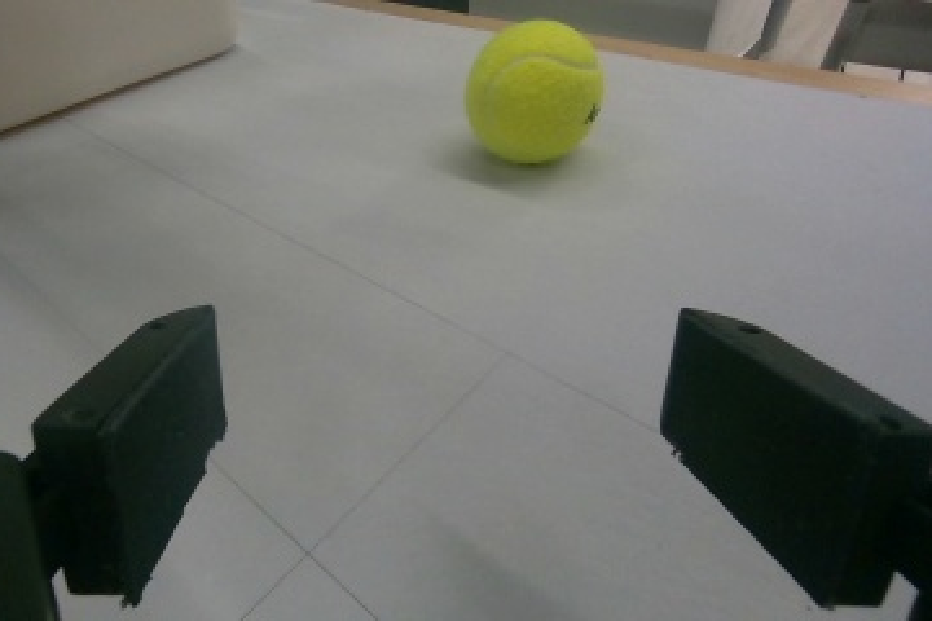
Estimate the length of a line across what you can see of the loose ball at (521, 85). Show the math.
Physical size ~ 6.2 cm
Edge pixels: (474, 62), (592, 121)
Apparent size = sqrt((592 - 474)**2 + (121 - 62)**2) = 132 px
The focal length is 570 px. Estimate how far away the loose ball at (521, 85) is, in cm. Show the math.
Distance from the camera = focal length * physical size / apparent size = 570 * 6.2 / 132 = 26.8 cm
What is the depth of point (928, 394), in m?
0.170
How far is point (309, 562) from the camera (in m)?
0.145
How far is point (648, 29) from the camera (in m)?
1.590
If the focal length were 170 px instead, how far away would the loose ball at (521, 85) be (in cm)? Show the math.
Distance from the camera = focal length * physical size / apparent size = 170 * 6.2 / 132 = 8.0 cm
